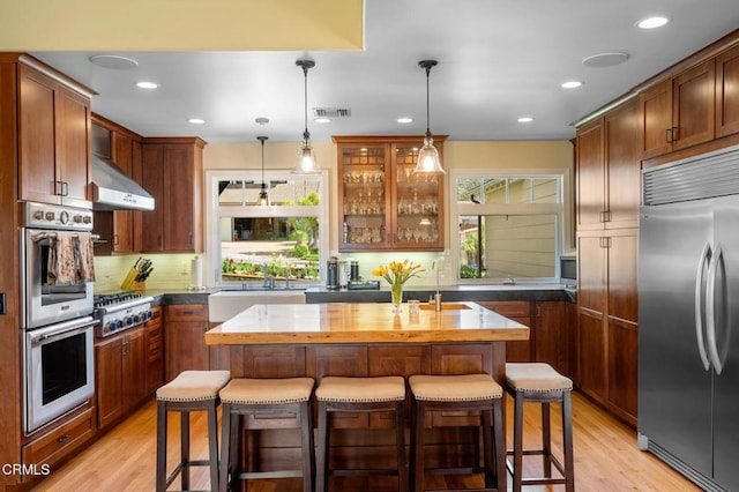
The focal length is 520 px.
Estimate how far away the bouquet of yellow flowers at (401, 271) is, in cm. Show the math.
Edge pixels: (373, 275), (424, 269)
Real span ≈ 33.1 cm
Span in the image = √((424 - 373)² + (275 - 269)²) = 51 px
Depth = focal length · real span / span in the image = 520 · 33.1 / 51 = 337.5 cm
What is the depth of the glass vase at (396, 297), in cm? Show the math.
Edge pixels: (396, 284), (396, 313)
Real span ≈ 18.6 cm
Span in the image = 313 - 284 = 29 px
Depth = focal length · real span / span in the image = 520 · 18.6 / 29 = 333.5 cm
